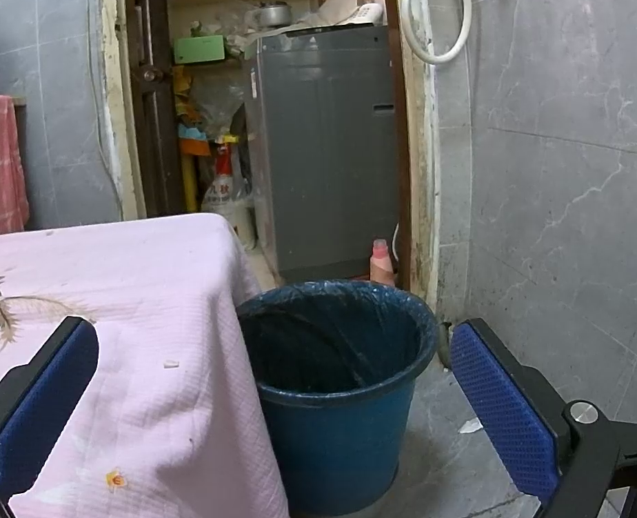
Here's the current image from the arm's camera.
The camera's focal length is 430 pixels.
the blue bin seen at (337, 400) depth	15.8 in.
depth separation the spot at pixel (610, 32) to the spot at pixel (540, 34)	6.4 in.
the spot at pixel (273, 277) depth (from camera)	61.7 in.
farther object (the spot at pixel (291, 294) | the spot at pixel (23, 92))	The spot at pixel (23, 92).
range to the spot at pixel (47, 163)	32.0 in.
